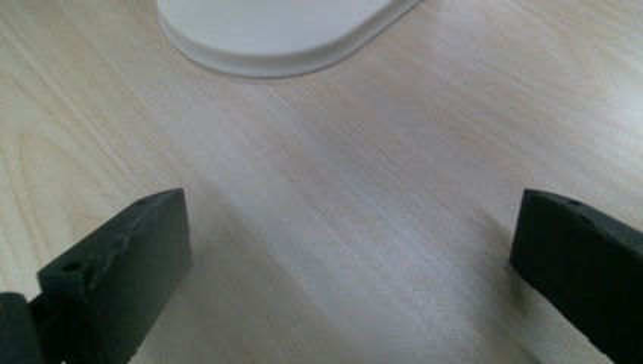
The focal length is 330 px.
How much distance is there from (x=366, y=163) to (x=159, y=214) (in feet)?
0.23

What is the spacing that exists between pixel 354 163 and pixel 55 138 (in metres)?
0.11

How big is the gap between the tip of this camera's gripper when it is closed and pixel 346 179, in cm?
0.7

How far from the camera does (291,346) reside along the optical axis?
0.09 metres

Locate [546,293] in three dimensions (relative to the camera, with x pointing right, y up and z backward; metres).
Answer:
(0.053, -0.026, -0.077)

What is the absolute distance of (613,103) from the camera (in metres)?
0.13

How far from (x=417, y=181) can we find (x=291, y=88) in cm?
6.1

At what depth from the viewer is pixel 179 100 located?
12.7cm

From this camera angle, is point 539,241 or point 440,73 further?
point 440,73

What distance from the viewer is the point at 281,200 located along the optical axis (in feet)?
0.36

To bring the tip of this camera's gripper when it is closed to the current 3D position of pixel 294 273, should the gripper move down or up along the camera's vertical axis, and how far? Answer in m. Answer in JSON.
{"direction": "down", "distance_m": 0.021}

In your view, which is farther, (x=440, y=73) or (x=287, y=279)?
(x=440, y=73)

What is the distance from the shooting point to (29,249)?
99mm

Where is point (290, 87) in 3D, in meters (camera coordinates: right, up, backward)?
(-0.012, 0.038, -0.133)

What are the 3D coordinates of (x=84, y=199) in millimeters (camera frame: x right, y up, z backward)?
(-77, -6, -107)

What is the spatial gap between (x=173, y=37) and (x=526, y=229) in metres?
0.14

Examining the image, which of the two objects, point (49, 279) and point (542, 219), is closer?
point (49, 279)

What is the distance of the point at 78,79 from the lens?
0.428 feet

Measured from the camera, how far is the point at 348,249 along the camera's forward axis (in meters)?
0.10

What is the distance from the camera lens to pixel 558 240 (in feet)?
0.24

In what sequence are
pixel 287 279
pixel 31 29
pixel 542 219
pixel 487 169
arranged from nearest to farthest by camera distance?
pixel 542 219 < pixel 287 279 < pixel 487 169 < pixel 31 29

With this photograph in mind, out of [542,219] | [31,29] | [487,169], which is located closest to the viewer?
[542,219]

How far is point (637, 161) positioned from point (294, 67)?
131 mm

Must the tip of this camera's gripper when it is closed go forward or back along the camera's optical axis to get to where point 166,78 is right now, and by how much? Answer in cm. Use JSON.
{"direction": "forward", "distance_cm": 2.0}

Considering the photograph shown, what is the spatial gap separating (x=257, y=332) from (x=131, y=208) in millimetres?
47

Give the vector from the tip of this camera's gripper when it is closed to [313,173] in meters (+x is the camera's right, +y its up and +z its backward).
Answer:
(-0.012, 0.009, -0.002)

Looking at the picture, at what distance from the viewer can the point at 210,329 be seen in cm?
8.9
